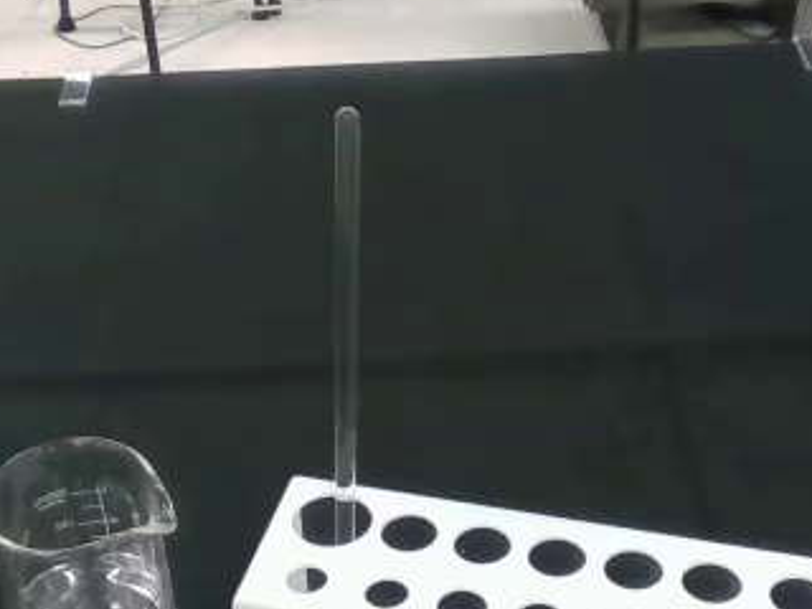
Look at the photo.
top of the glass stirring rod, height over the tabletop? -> Its top is 24.3 cm up.
